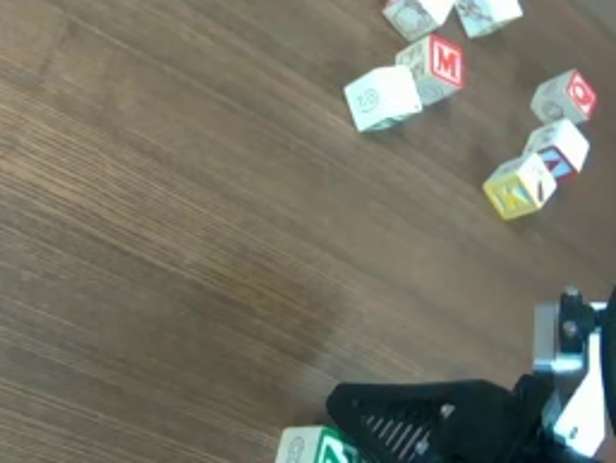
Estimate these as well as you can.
If I'm looking through this camera, how far away is the surface at (17, 130) (m)? Use a full sentence.
Answer:
By my estimate, the surface at (17, 130) is 0.350 m from the camera.
If I'm looking through this camera, how far away is the surface at (236, 101) (m)? Use a full sentence.
Answer:
By my estimate, the surface at (236, 101) is 0.438 m from the camera.
If I'm looking through this camera, how far away is the surface at (550, 409) (m)? Use a full sentence.
Answer:
By my estimate, the surface at (550, 409) is 0.322 m from the camera.
If I'm looking through this camera, how far away is the surface at (305, 65) (m)? Use a full sentence.
Answer:
By my estimate, the surface at (305, 65) is 0.479 m from the camera.
If I'm looking through this camera, how far away is the surface at (430, 437) (m)? Use a full sentence.
Answer:
By my estimate, the surface at (430, 437) is 0.347 m from the camera.
If I'm looking through this camera, how far away is the surface at (396, 80) (m)? Use a full sentence.
Answer:
By my estimate, the surface at (396, 80) is 0.481 m from the camera.
